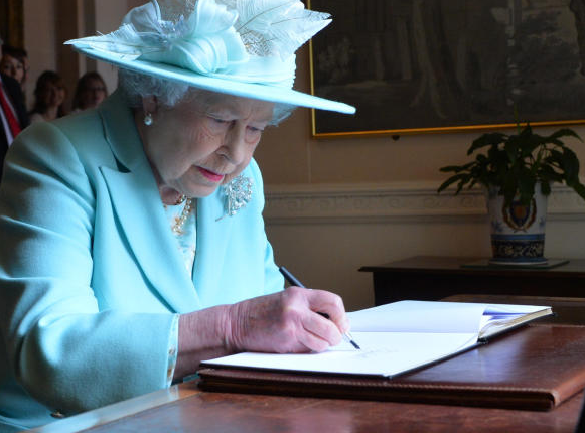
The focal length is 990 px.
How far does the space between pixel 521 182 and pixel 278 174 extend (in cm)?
126

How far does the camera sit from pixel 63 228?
5.29ft

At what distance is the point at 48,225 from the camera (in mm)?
1603

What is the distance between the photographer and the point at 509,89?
4040 millimetres

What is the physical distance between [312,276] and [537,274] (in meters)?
1.25

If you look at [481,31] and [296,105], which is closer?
[296,105]

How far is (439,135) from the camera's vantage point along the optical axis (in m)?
4.22

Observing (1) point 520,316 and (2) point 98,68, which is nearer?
(1) point 520,316

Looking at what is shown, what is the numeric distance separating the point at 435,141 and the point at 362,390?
10.3ft

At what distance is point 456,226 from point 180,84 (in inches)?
102

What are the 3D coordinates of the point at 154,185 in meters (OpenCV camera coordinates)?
(-0.25, -0.06, 1.82)

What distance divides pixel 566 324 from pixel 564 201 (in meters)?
2.30

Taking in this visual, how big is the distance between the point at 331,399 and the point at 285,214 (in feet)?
11.0

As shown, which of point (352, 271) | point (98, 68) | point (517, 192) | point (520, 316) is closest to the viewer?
point (520, 316)

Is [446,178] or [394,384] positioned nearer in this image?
[394,384]

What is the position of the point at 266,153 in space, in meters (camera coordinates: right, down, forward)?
(-0.12, -0.29, 4.57)

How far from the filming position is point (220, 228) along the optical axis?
77.9 inches

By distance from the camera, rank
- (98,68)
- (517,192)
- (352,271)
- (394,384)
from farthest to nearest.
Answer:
1. (98,68)
2. (352,271)
3. (517,192)
4. (394,384)

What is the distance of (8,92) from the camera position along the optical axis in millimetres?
6452

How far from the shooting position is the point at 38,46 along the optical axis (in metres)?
7.82

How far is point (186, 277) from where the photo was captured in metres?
1.79

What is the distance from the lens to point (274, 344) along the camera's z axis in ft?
4.69

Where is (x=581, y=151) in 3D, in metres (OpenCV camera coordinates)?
(1.16, -0.26, 3.97)
